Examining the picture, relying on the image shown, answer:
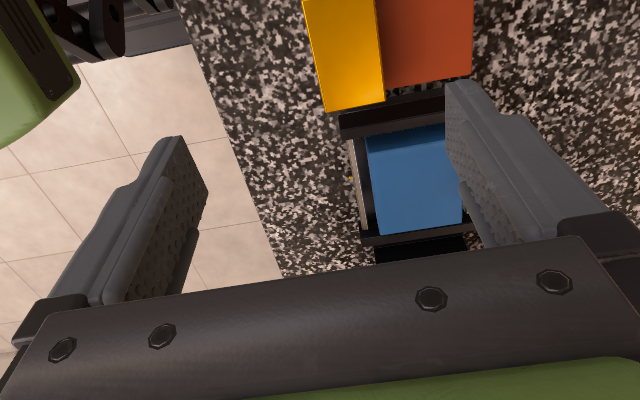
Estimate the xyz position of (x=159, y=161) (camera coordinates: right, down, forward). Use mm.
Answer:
(-54, -13, 135)

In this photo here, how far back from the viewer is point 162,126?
145.3 centimetres

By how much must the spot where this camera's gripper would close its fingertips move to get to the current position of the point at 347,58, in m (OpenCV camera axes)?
(0.021, -0.081, 0.141)

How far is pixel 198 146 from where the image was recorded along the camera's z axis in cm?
150.7

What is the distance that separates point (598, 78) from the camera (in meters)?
0.402

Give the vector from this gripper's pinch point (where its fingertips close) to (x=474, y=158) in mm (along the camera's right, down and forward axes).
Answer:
(43, 11, -44)

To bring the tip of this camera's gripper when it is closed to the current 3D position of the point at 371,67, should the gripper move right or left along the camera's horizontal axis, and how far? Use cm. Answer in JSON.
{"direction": "right", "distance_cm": 3.9}

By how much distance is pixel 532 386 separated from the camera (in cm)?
4.8

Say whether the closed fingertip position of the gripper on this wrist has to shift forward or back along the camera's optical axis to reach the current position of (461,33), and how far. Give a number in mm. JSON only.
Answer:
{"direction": "forward", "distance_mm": 161}

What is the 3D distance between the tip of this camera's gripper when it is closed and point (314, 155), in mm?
303

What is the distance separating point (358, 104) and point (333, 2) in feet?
0.251

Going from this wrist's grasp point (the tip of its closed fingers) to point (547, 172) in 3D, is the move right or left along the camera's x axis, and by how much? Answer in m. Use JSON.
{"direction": "right", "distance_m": 0.053}

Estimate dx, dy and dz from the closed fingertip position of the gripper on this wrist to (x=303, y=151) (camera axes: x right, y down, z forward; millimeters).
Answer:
(-17, -32, 298)

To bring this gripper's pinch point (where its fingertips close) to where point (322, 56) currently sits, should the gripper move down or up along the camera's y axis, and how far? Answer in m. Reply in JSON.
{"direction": "up", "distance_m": 0.082}

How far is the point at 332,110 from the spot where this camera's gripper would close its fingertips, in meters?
0.174

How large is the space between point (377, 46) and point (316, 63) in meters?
0.045

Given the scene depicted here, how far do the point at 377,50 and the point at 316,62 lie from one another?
0.045 m

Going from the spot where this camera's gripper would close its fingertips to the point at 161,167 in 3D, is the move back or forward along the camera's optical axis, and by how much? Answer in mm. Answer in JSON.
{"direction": "back", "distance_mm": 20}

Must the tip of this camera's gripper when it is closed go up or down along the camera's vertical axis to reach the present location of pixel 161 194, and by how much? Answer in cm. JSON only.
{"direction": "down", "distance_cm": 2.0}

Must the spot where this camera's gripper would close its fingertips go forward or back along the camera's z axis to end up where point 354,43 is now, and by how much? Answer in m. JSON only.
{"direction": "forward", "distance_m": 0.134}
